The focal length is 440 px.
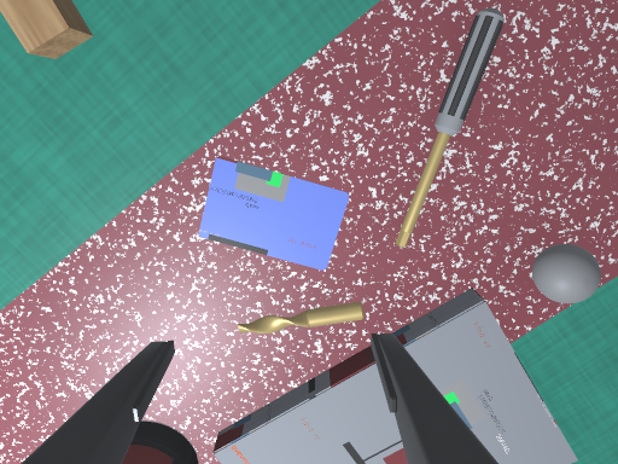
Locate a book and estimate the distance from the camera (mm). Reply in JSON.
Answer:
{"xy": [362, 419], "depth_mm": 295}

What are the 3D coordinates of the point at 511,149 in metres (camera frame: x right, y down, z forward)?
(0.124, -0.051, 0.269)

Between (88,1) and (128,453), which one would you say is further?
(128,453)

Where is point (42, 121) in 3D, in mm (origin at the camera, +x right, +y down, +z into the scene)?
(-160, -67, 263)

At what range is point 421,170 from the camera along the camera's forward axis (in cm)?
27.2

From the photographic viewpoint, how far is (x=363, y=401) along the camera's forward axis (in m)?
0.291

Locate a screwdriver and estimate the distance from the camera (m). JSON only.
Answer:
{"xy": [455, 104], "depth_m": 0.246}

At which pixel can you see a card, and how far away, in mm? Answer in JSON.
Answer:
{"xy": [272, 213], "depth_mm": 278}

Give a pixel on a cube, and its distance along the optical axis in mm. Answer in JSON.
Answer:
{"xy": [46, 25], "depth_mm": 225}

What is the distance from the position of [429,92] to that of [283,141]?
92mm

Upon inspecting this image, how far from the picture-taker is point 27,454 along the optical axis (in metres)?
0.326

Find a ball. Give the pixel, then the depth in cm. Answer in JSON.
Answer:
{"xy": [566, 273], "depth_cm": 25.5}

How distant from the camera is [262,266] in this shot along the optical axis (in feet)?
0.945

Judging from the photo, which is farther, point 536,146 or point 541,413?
point 541,413

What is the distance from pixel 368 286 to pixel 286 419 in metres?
0.105

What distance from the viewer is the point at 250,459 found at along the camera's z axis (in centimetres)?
30.3

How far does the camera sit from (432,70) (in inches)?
10.10

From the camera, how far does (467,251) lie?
0.286 m

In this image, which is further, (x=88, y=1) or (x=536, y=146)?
(x=536, y=146)

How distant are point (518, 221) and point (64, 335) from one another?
1.026 ft

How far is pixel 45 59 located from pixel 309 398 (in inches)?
10.37

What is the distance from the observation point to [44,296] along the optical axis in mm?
293
